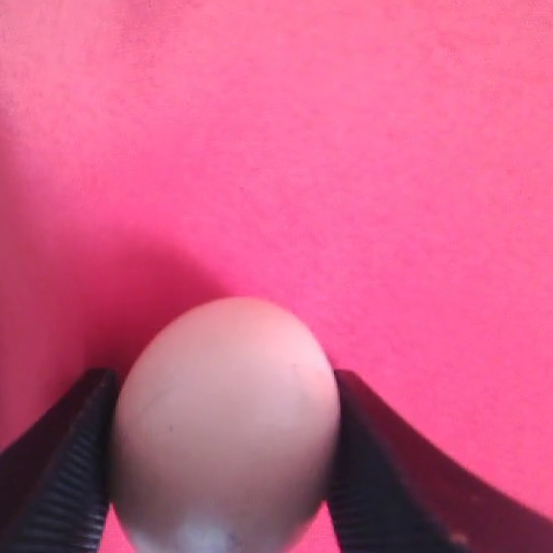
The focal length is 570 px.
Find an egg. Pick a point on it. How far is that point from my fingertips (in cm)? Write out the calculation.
Where the fingertips would meet: pixel (223, 413), depth: about 12.0 cm
Egg: pixel (225, 432), depth: about 9.0 cm
Ahead = object depth - fingertip depth = 9.0 - 12.0 = -3.0 cm
Right of the fingertips: about 0.0 cm
Down from the fingertips: about -0.5 cm
Total distance = sqrt(ahead^2 + right^2 + down^2) = sqrt((-3.0)^2 + 0.0^2 + (-0.5)^2) = 3.0 cm
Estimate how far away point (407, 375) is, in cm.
12.1
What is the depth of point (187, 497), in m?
0.09
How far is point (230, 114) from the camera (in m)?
0.10
